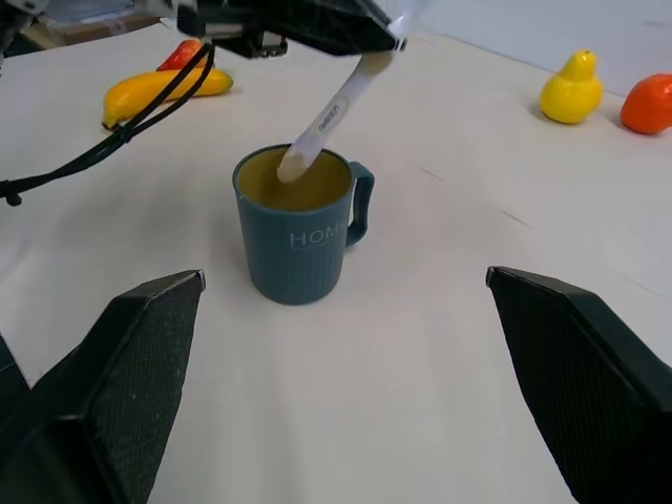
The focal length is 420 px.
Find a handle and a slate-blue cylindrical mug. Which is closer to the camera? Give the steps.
Handle: at (364, 179), depth ≈ 30.2 cm
Slate-blue cylindrical mug: at (297, 233), depth ≈ 25.1 cm
Depths: 25.1 < 30.2
Closer: slate-blue cylindrical mug
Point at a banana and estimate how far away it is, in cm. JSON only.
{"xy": [131, 95], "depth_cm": 45.1}
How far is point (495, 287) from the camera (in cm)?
10.1
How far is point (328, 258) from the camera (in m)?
0.279
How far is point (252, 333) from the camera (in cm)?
29.4
